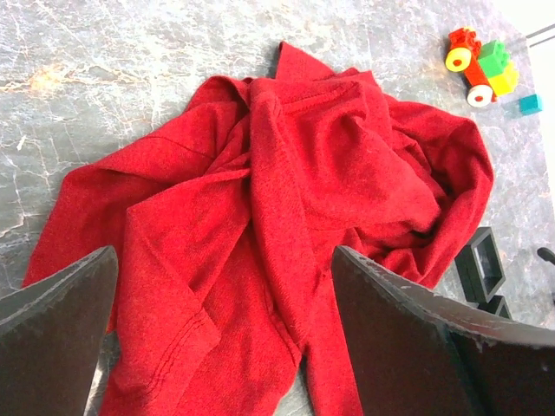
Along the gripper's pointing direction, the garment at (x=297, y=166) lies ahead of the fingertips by 4 inches.
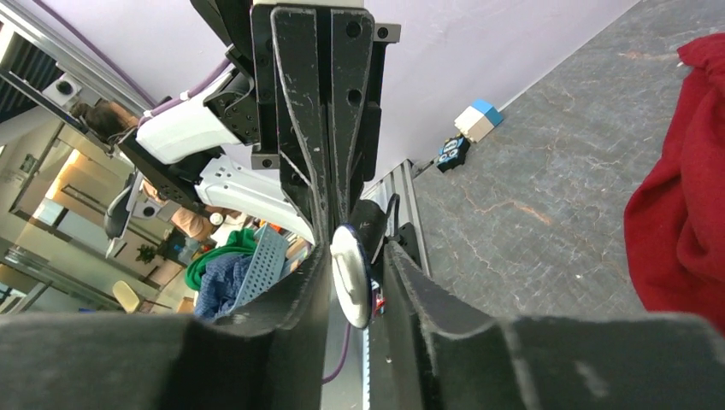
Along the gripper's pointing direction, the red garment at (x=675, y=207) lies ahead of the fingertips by 4 inches.
